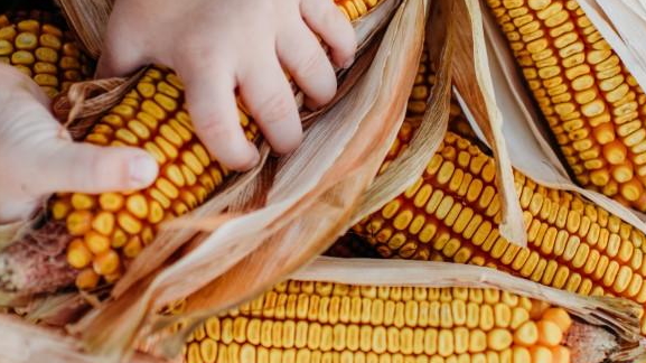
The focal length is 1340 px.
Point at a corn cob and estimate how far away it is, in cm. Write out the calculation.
Location: (398, 348)
Opposite edges: (186, 348), (612, 348)
Span in the image = 612 - 186 = 426 px
True span ~ 16.9 cm
Distance from the camera = focal length * true span / span in the image = 1340 * 16.9 / 426 = 53.2 cm
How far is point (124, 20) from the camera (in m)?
0.51
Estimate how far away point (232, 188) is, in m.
0.51
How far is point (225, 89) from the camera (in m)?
0.49
